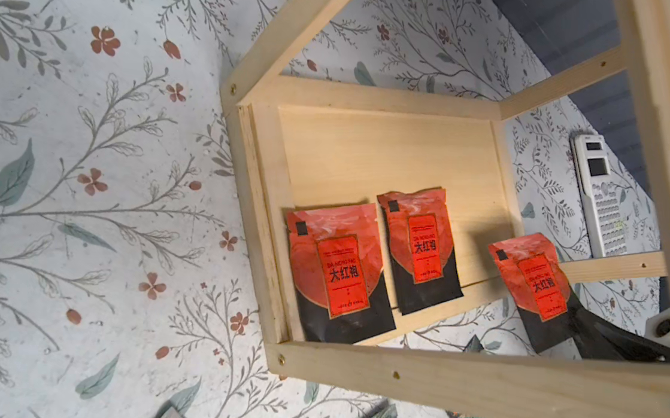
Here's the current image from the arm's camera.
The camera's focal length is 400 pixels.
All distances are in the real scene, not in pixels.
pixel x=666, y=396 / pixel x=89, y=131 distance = 26 cm
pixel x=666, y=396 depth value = 10 cm
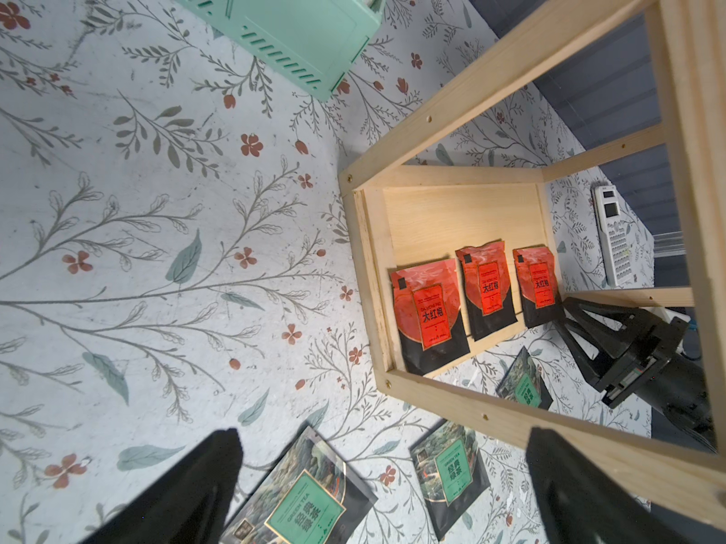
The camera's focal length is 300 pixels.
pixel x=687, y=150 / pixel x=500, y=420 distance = 13 cm
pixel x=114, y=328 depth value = 19 cm
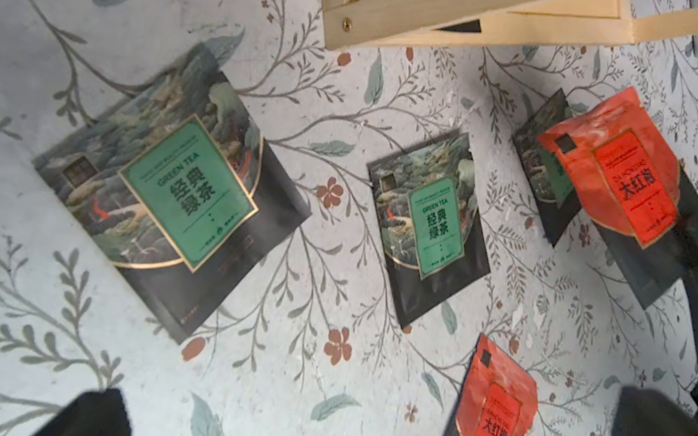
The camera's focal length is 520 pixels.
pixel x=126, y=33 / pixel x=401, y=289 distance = 19 cm
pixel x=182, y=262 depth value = 22 cm
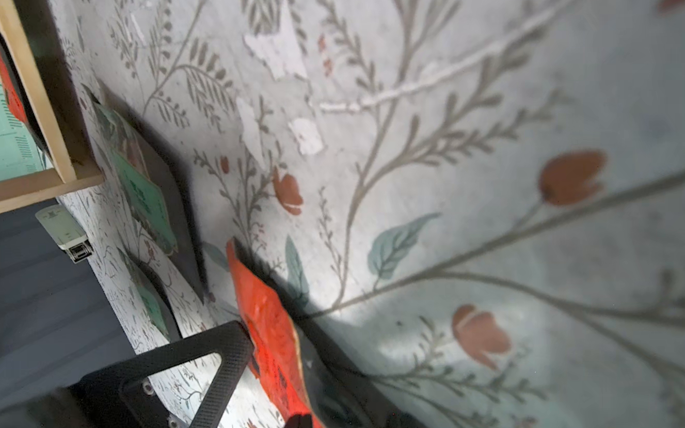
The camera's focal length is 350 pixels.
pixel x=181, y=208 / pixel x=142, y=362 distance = 7 cm
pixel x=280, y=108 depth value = 9 cm
